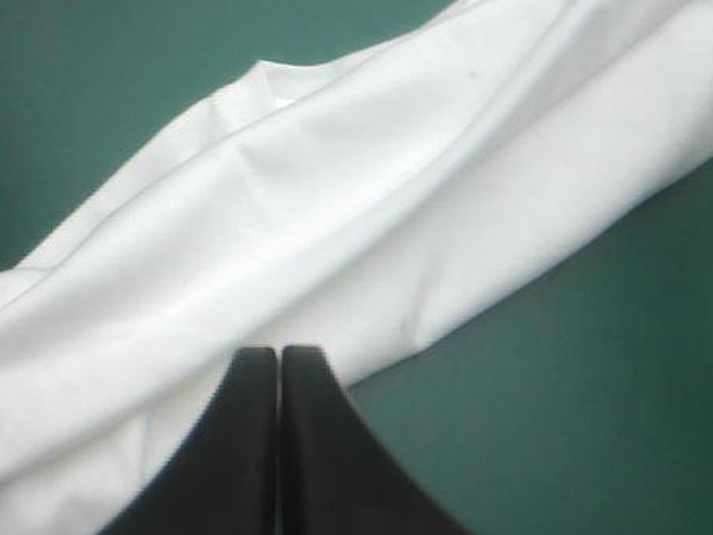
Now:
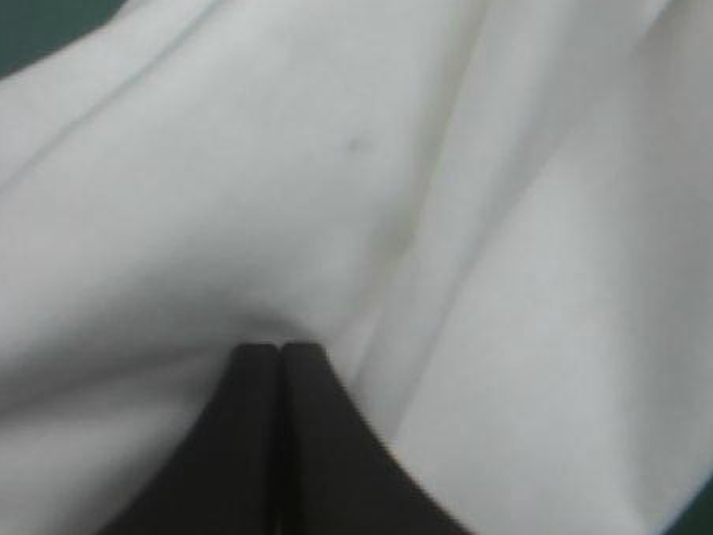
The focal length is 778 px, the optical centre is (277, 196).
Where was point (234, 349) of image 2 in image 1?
moved
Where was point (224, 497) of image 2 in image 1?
on the gripper
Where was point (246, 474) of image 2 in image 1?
on the gripper
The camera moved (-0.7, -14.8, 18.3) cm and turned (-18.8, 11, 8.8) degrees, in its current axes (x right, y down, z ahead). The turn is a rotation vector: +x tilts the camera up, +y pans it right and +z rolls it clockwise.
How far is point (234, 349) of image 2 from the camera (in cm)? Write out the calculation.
Match in image 1: it moved, so can't triangulate
Estimated depth ≈ 11.6 cm
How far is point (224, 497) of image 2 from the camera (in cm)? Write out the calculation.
Match in image 1: it moves with the camera, so can't triangulate
Estimated depth ≈ 7.6 cm
